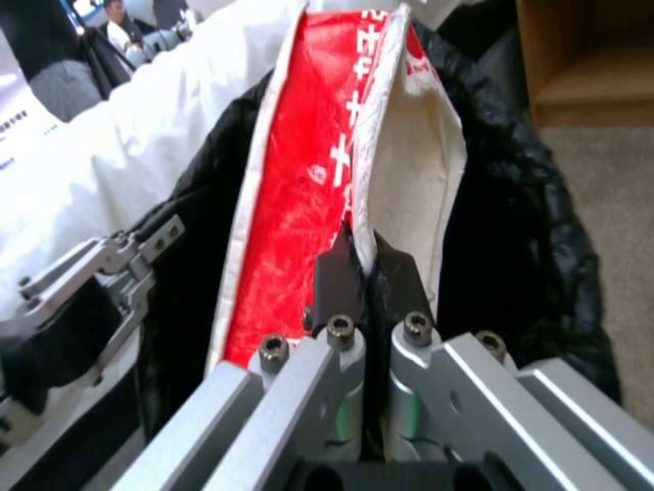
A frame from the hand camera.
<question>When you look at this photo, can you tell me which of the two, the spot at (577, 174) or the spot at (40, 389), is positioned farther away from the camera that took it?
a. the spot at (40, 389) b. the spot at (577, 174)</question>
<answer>b</answer>
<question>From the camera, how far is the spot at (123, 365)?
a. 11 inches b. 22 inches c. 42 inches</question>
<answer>b</answer>
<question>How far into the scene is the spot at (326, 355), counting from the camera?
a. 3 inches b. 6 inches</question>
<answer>a</answer>
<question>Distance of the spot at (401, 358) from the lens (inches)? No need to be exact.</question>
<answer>3 inches</answer>
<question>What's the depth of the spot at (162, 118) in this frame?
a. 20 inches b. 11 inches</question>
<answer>a</answer>
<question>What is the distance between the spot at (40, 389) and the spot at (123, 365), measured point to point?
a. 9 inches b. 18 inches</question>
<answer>b</answer>
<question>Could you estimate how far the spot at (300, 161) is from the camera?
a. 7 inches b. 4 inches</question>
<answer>a</answer>
